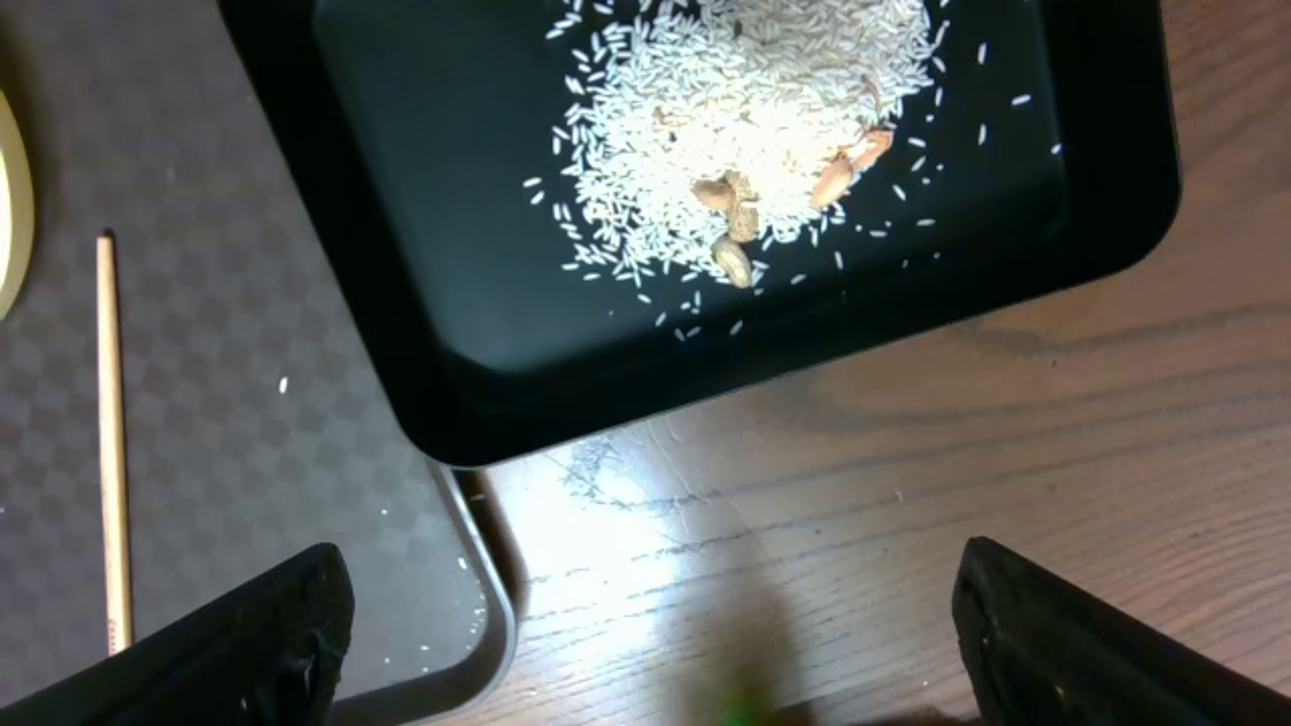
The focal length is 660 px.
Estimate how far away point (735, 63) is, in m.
0.23
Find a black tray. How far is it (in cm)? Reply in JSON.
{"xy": [505, 384], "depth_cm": 26.5}
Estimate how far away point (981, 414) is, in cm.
27.0
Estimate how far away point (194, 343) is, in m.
0.26
